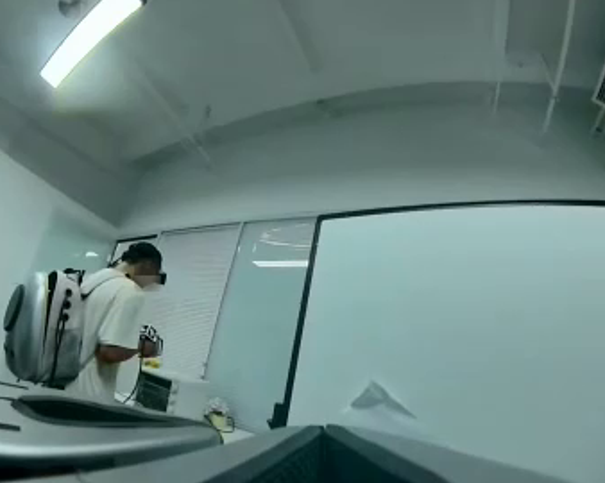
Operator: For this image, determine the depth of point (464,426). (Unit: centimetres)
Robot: 39.5 centimetres
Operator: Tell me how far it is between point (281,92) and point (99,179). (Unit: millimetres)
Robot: 2524 millimetres
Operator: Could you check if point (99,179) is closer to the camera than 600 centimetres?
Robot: Yes
